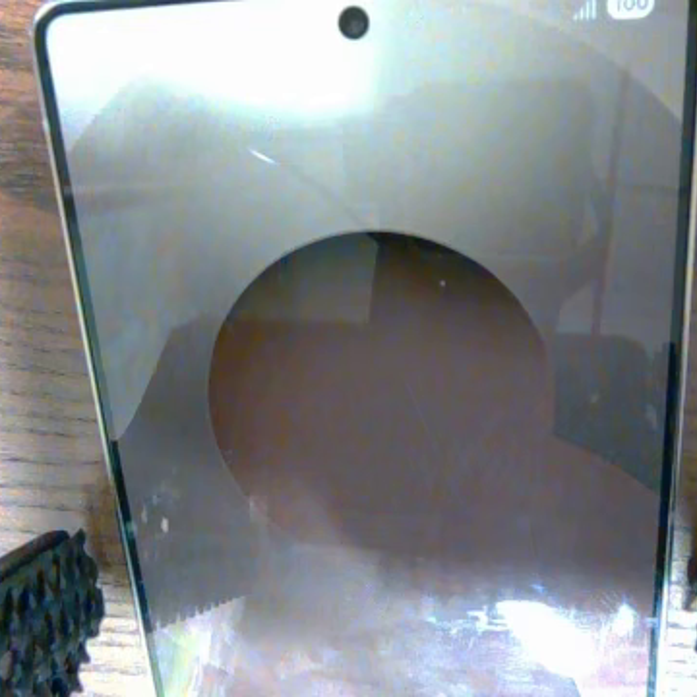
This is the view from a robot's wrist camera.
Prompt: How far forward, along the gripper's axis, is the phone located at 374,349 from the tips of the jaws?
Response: 1.0 cm

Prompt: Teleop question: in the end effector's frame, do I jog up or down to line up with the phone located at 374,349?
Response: up

